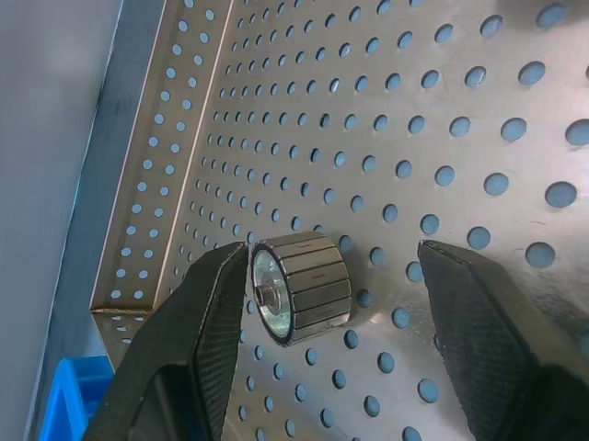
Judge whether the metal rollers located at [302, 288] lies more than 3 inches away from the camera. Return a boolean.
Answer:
True
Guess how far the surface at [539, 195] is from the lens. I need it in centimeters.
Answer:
Around 8.8 centimeters
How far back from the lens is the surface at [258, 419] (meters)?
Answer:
Around 0.154 meters
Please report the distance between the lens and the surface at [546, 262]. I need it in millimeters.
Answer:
Around 84 millimeters
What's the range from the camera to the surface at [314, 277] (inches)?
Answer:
Around 4.4 inches
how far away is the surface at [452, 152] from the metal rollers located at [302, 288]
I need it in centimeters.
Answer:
Around 6.0 centimeters
